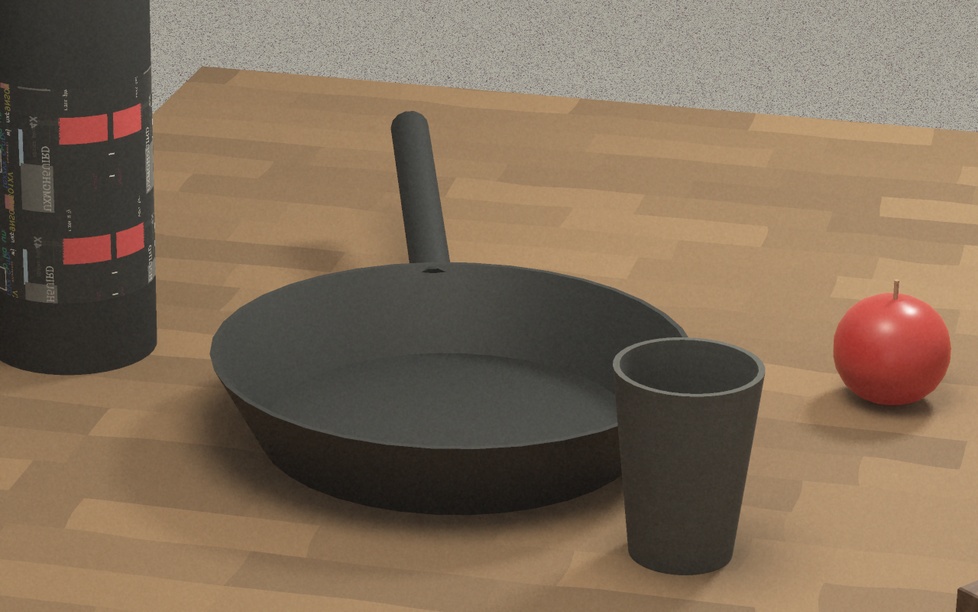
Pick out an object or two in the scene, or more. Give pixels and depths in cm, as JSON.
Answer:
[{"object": "pan", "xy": [435, 371], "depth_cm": 161.7}]

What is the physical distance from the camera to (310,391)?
1590 millimetres

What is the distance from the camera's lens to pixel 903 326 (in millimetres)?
1568

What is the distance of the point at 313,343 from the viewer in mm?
1614

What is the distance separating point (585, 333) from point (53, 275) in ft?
0.907

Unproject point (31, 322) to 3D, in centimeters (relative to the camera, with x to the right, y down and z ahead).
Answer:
(-23.6, 0.8, 160.6)

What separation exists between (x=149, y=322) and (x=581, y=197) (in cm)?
34.8

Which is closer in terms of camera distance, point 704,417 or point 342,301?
point 704,417

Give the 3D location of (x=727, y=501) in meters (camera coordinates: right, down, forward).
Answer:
(0.107, 0.088, 1.402)

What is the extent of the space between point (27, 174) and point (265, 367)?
0.509 ft

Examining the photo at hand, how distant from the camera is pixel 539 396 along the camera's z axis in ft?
5.214

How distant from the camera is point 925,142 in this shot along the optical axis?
1991 mm

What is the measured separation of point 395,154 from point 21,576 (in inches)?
17.65

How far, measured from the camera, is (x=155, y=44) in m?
4.406

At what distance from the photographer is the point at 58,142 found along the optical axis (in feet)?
5.139

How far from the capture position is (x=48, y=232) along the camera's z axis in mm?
1585

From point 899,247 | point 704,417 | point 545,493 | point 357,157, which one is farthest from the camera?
point 357,157

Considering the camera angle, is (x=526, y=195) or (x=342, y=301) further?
(x=526, y=195)
